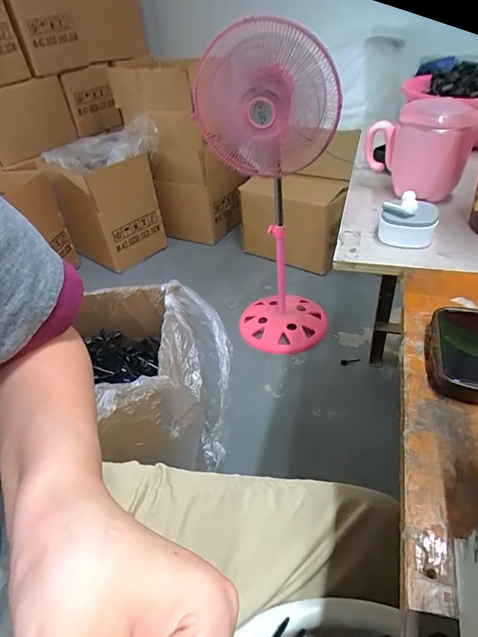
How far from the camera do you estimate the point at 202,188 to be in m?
1.694

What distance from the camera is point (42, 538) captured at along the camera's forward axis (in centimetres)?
13.3

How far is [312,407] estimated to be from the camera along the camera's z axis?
3.659ft

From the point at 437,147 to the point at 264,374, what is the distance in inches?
34.57

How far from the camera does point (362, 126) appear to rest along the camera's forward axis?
56.59 inches

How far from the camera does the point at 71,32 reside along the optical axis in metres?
1.890

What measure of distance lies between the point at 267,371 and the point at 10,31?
6.013ft

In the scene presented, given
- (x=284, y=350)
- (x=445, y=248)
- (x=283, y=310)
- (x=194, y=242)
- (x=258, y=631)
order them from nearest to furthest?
(x=258, y=631), (x=445, y=248), (x=284, y=350), (x=283, y=310), (x=194, y=242)

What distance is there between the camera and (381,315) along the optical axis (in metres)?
1.102

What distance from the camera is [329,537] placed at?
0.348 meters

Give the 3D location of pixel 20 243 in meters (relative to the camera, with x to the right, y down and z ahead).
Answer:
(-0.129, -0.044, 0.232)

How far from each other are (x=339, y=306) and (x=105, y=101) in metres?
1.679

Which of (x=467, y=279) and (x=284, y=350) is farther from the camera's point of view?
(x=284, y=350)

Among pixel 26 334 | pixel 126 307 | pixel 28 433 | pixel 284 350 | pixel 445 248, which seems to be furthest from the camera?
pixel 284 350

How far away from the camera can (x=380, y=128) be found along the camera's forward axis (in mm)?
451

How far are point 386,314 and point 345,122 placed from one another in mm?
829

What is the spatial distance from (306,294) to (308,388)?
0.621 m

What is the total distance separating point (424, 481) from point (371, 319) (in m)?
1.365

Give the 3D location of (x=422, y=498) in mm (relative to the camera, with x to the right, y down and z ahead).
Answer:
(95, 93, 203)

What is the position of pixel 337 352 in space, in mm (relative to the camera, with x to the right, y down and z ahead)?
(317, 109, 1258)

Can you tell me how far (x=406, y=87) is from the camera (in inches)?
24.54
